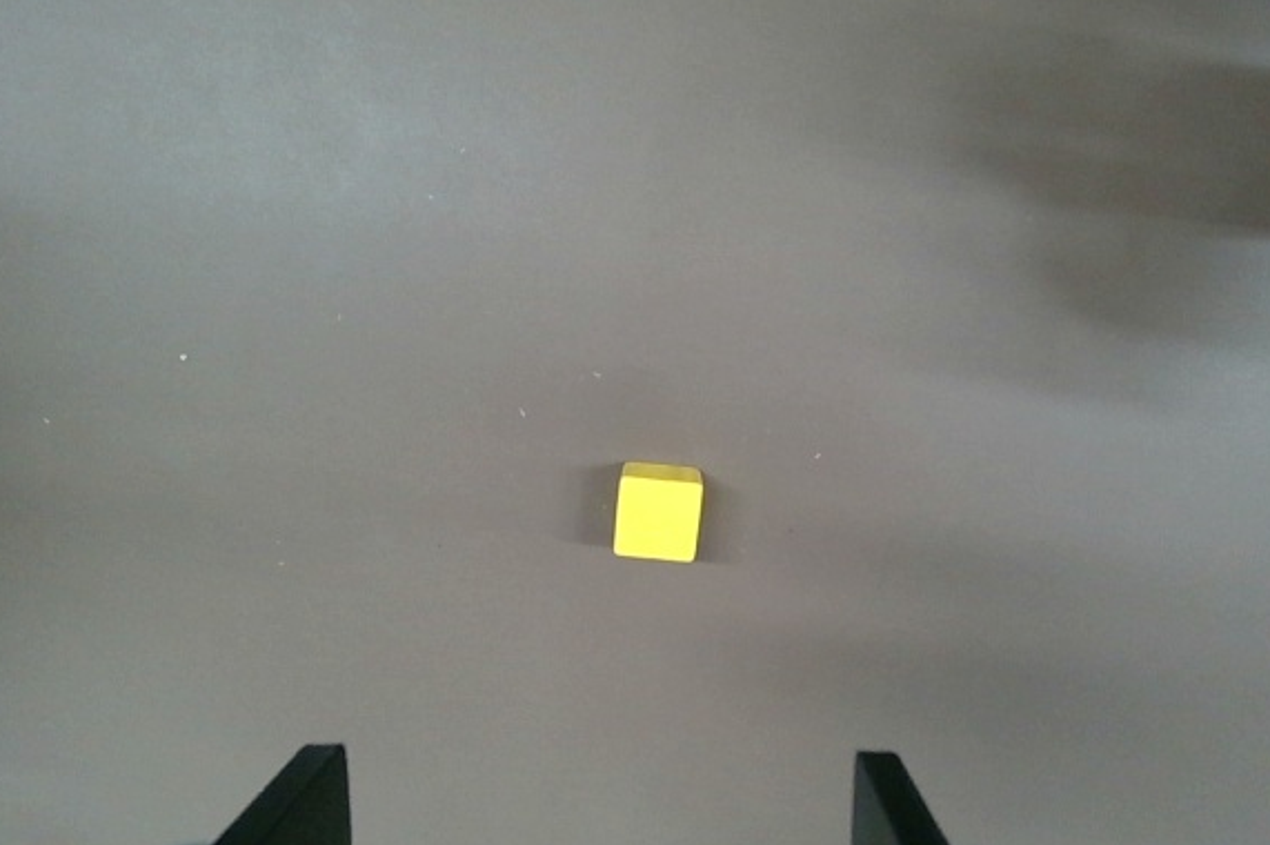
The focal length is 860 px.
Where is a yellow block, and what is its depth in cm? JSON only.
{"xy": [657, 499], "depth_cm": 51.8}
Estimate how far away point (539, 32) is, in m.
0.515
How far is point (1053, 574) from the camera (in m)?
0.576
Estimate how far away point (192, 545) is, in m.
0.577
